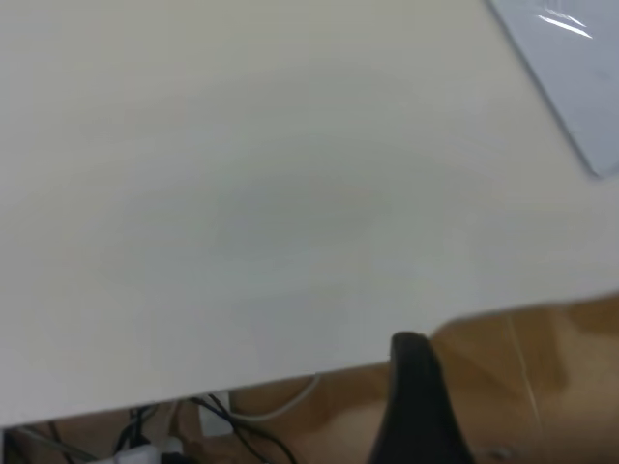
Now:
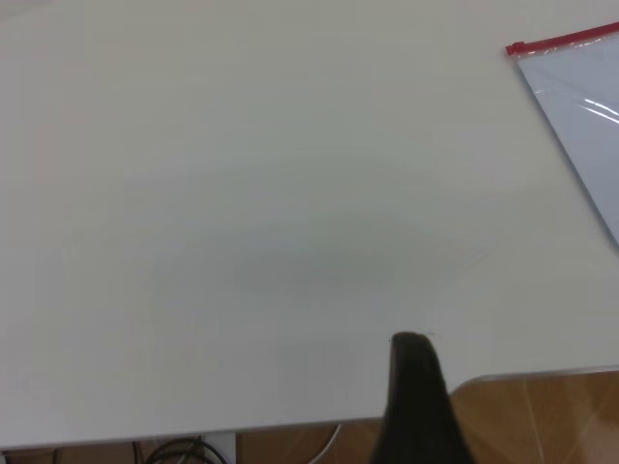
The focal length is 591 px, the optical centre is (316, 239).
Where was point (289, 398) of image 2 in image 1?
[272, 360]
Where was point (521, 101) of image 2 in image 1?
[482, 19]
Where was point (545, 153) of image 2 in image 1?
[511, 73]
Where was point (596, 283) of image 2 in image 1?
[571, 206]
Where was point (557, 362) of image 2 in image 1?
[537, 292]
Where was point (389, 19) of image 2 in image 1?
out of view
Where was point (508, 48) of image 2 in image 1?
out of view
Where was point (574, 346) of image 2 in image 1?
[554, 273]
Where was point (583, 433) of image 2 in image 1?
[563, 338]
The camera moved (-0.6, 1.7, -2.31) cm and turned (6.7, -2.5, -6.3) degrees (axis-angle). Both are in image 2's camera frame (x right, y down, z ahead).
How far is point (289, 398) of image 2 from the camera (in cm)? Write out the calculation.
In image 1: (272, 360)
Lens distortion: small
Corrected for the turn = (272, 360) rotated by (-6.7, 2.5, 6.3) degrees = (280, 429)
Parallax in y = 429 − 398 = 31 px
Pixels from centre = 429 − 239 = 190 px
Depth = (focal length × move down − pixels from centre × move ahead) ÷ parallax = (591 × 1.7 − 190 × (-2.31)) ÷ 31 = (1004.7 − (-438.9)) ÷ 31 = 1443.6 ÷ 31 = 46.6 cm
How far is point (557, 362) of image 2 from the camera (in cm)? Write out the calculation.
In image 1: (537, 292)
Lens distortion: small
Corrected for the turn = (537, 292) rotated by (-6.7, 2.5, 6.3) degrees = (560, 391)
Parallax in y = 391 − 362 = 29 px
Pixels from centre = 391 − 239 = 152 px
Depth = (focal length × move down − pixels from centre × move ahead) ÷ parallax = (591 × 1.7 − 152 × (-2.31)) ÷ 29 = (1004.7 − (-351.12)) ÷ 29 = 1355.82 ÷ 29 = 46.8 cm
